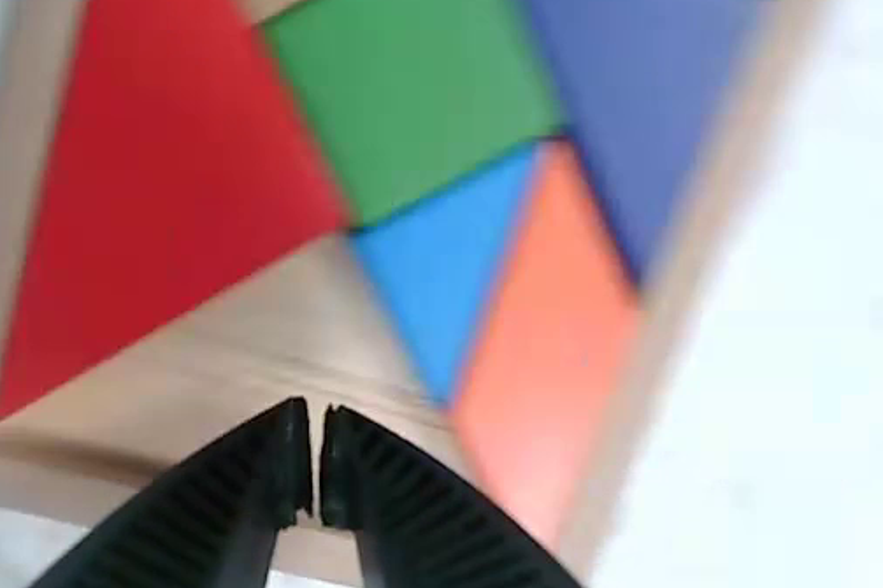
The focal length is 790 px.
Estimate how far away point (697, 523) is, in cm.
14.8
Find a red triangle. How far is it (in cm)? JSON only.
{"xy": [185, 179], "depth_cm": 13.0}
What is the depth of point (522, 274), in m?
0.130
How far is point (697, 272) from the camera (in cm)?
13.1
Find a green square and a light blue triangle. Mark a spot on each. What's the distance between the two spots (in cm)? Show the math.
Green square: pixel (415, 72), depth ≈ 12.3 cm
Light blue triangle: pixel (430, 258), depth ≈ 12.8 cm
Difference across the image ≈ 2.9 cm
Depth difference = 12.8 − 12.3 = 0.5 cm
Distance = √(difference across the image² + depth difference²) = √(2.9² + 0.5²) = 2.9 cm
